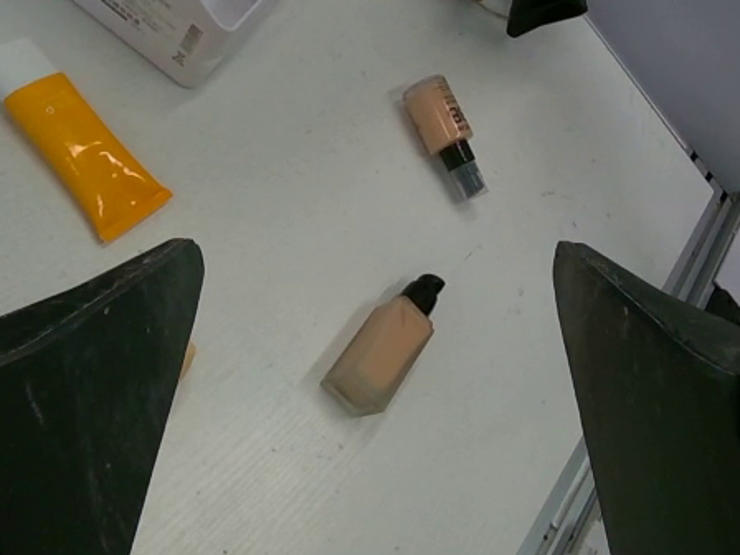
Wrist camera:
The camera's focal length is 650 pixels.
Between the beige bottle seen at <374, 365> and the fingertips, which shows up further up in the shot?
the fingertips

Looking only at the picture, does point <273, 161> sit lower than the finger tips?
no

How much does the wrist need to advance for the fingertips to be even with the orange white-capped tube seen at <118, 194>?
about 13.3 centimeters

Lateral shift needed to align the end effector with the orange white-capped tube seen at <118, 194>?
14.6 centimeters left

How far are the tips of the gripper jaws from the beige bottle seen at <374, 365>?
about 24.0 centimeters

